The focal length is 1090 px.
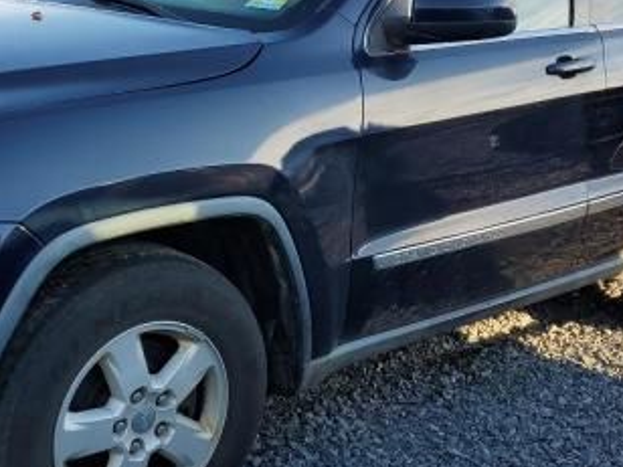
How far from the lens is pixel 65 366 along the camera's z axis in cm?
242

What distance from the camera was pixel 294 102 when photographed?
2.79 meters

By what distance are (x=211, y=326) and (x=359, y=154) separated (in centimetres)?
63

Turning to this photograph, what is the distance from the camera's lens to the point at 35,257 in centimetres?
231

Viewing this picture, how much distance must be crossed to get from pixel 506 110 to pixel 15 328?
5.58 ft

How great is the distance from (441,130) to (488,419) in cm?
115

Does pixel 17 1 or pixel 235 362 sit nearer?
pixel 235 362

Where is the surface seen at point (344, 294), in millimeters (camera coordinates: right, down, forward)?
(89, 166, 3022)

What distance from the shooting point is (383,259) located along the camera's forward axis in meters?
3.09

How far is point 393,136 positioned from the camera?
3036 mm

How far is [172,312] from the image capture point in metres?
2.60

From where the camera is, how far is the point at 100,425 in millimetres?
2551

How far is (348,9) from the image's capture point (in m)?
3.01

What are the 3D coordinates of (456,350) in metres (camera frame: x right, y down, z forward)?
(0.56, 0.46, 4.39)

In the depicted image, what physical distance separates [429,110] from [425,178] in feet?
0.64

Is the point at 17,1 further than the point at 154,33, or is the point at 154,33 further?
the point at 17,1

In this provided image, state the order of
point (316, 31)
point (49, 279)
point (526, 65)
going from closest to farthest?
point (49, 279) < point (316, 31) < point (526, 65)

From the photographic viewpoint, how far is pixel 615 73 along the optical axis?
12.5 feet

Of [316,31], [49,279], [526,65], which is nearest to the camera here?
[49,279]

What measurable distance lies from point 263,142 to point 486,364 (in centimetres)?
191

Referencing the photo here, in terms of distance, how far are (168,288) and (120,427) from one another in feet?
1.18

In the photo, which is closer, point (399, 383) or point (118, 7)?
point (118, 7)

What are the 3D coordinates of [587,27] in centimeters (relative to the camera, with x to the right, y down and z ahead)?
(92, -69, 378)
